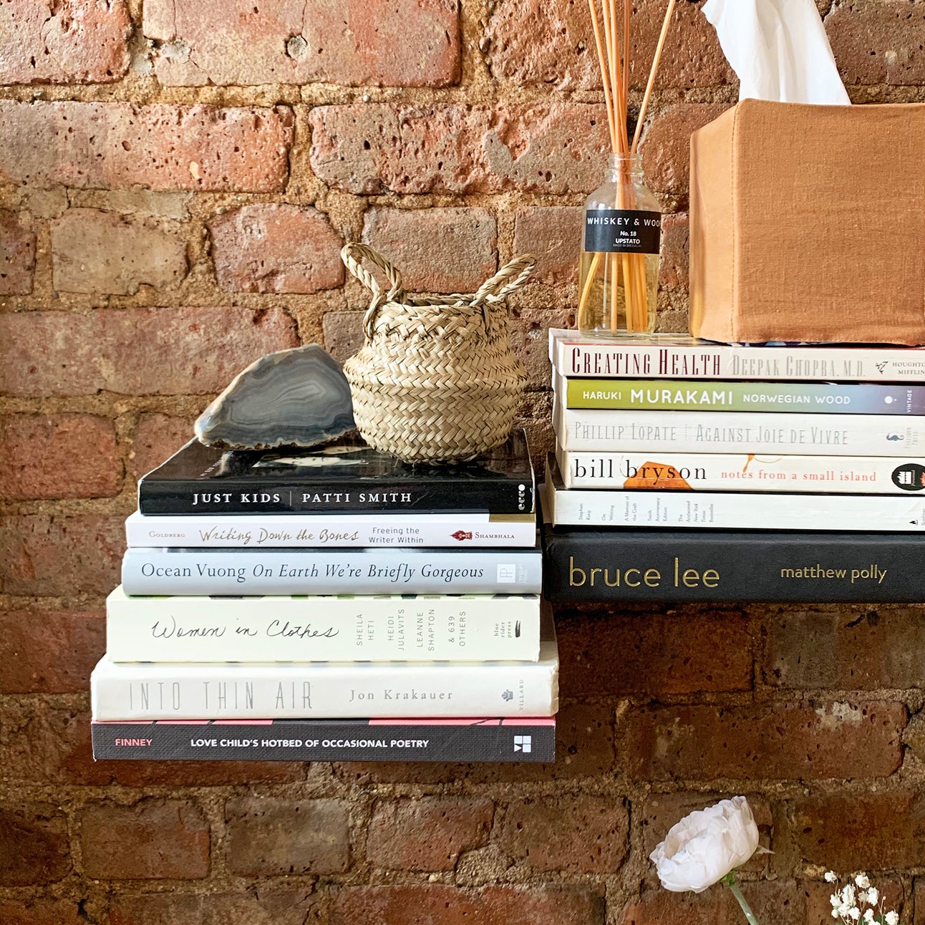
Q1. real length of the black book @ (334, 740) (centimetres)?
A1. Looks like 23.3 cm.

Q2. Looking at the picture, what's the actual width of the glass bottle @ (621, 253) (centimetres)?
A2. Somewhere near 4.6 cm.

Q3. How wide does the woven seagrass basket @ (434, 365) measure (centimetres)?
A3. My estimate is 8.8 cm.

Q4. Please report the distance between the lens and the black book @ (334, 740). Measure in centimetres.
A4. Close to 70.3 cm.

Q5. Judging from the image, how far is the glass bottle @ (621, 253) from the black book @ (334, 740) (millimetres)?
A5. roughly 308 mm

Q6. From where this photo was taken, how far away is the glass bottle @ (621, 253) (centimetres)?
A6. Around 78.6 cm.

